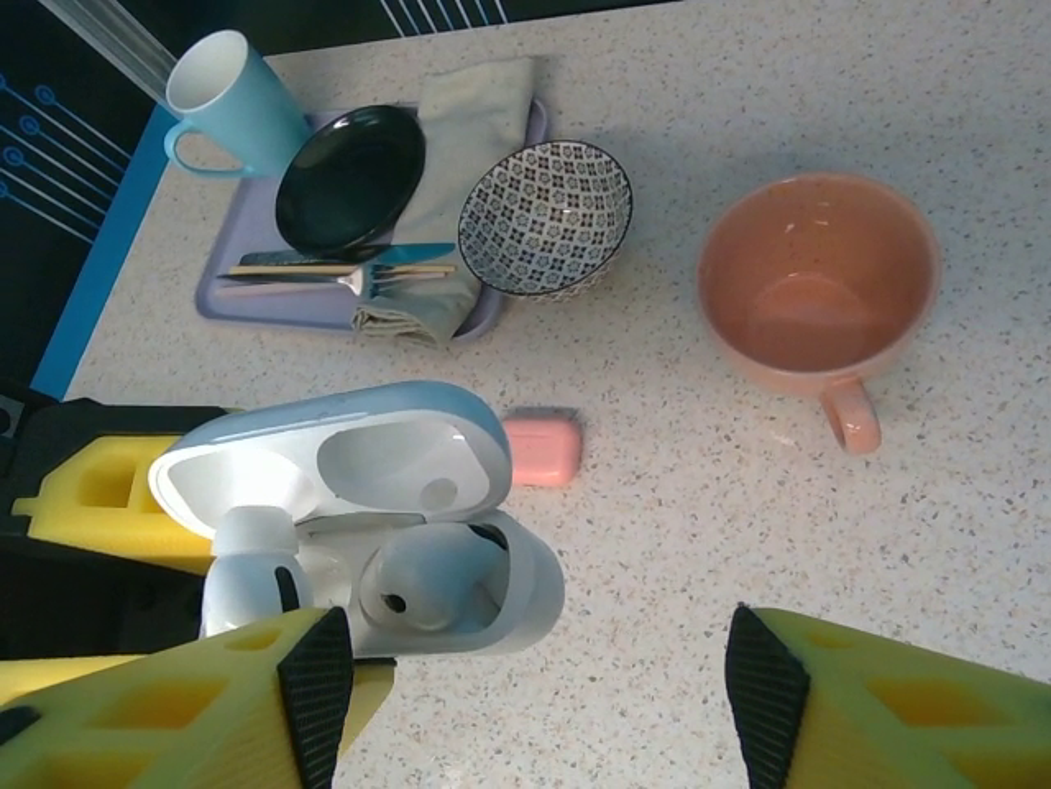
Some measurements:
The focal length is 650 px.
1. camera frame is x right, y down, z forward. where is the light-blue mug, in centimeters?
-24.0, -24.3, 51.0
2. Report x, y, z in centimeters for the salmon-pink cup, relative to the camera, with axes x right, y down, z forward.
17.7, -7.9, 38.9
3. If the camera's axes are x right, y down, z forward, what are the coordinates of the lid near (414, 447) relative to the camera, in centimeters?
-1.8, 0.7, 10.1
